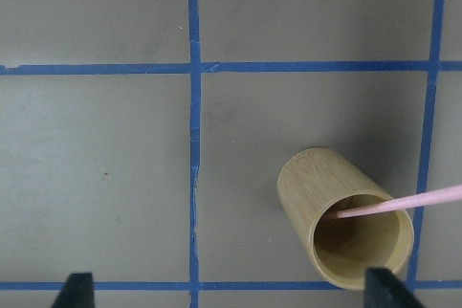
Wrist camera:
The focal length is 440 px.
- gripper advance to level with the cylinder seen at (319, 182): 210 millimeters
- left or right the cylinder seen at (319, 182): right
